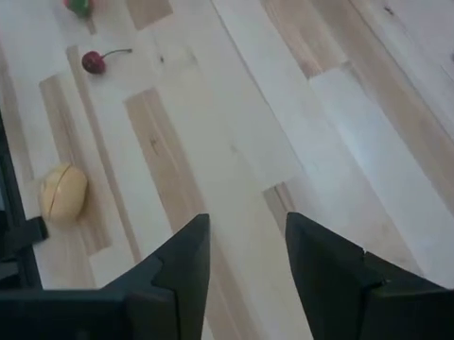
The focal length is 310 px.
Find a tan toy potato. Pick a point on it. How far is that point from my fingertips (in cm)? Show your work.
Where the fingertips would meet: at (249, 224), depth ≈ 10.9 cm
Tan toy potato: at (65, 182), depth ≈ 27.9 cm
Forward = object depth - fingertip depth = 27.9 - 10.9 = 17.0 cm
Right of the fingertips ≈ -15.1 cm
Down from the fingertips ≈ -0.9 cm
Total distance = √(forward² + right² + down²) = √(17.0² + (-15.1)² + (-0.9)²) = 22.8 cm
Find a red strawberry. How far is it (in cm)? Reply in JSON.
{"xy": [93, 62], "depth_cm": 32.6}
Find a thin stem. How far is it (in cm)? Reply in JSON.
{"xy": [129, 50], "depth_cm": 34.3}
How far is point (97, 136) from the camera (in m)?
0.324
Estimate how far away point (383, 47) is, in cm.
29.2
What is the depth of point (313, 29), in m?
0.309
